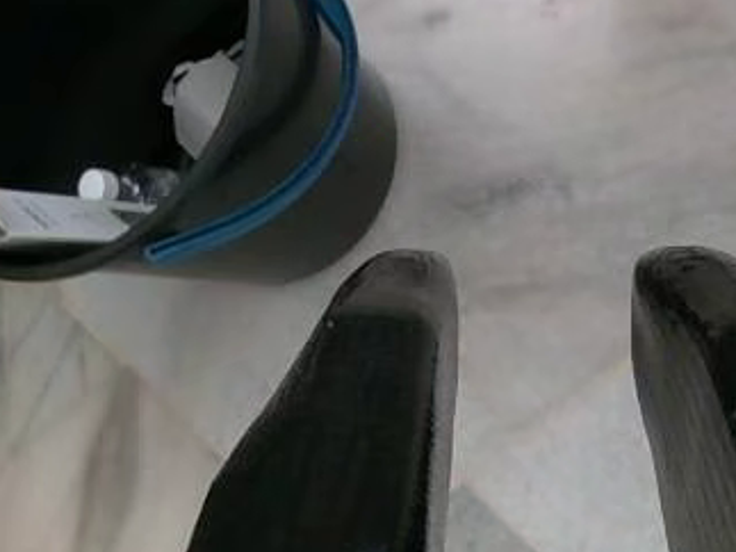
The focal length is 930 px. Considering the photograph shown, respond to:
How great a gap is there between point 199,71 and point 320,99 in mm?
262

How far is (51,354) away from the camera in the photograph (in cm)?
94.6

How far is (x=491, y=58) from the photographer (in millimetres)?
791

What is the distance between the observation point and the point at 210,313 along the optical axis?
876 mm

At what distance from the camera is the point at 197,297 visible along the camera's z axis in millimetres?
884

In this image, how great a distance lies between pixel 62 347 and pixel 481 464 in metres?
0.439

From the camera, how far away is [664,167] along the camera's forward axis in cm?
71.6

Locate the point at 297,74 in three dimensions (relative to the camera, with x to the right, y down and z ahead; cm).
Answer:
(-4.5, -12.9, 58.6)

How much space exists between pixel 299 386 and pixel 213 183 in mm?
485

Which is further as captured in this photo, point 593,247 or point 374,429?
point 593,247

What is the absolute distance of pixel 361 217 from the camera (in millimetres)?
785

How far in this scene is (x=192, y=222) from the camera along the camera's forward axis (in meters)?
0.559

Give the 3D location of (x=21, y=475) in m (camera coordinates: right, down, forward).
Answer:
(-0.329, 0.189, 0.940)

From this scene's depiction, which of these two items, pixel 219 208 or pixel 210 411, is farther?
pixel 210 411

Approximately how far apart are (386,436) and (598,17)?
754 millimetres

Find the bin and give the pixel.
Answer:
(103, 69)

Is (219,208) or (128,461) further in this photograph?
(128,461)

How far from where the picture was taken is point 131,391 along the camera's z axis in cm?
90.0
